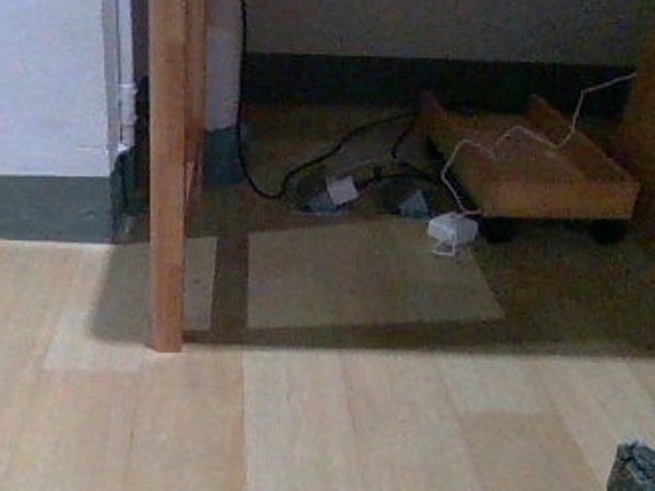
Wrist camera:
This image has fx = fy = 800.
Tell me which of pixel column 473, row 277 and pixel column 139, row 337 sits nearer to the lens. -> Pixel column 139, row 337
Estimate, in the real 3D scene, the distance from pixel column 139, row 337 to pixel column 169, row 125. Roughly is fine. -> 305 millimetres
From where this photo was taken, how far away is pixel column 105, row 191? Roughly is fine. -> 1193 millimetres
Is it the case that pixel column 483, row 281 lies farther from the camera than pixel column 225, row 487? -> Yes
